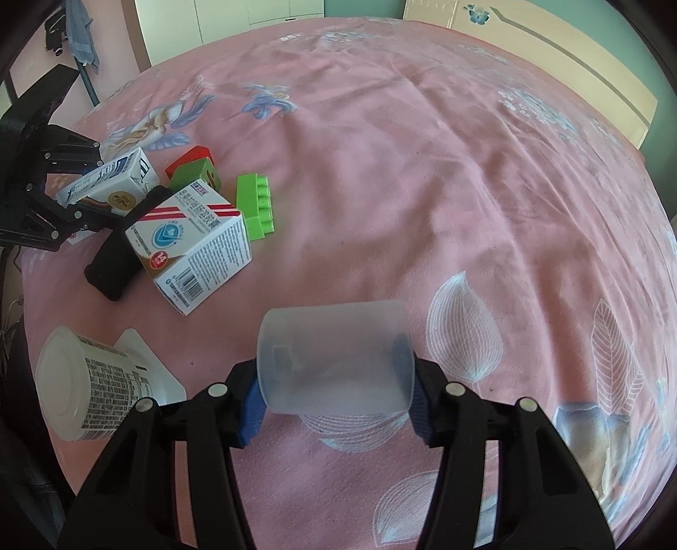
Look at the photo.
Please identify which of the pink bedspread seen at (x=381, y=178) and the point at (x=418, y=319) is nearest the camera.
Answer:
The point at (x=418, y=319).
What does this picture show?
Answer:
A black gripper holds a translucent plastic cylinder over a pink floral bedspread, with small boxes, toy bricks and a white bottle lying nearby.
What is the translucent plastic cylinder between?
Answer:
It is between the two jaws of the black gripper at the bottom of the photo.
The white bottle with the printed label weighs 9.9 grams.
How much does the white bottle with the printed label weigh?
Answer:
The white bottle weighs 9.9 grams.
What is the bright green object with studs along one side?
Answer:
A toy building brick
